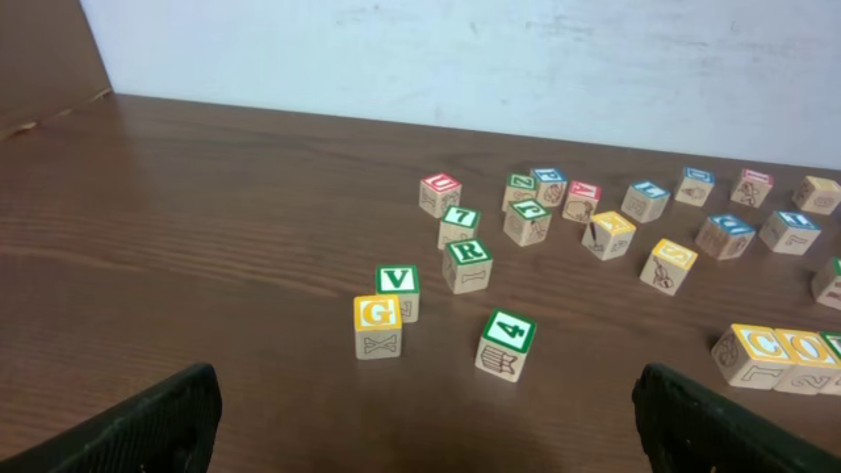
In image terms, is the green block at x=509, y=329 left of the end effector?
No.
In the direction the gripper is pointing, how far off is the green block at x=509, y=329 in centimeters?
15 cm.
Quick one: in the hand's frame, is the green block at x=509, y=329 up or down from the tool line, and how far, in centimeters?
10 cm down.
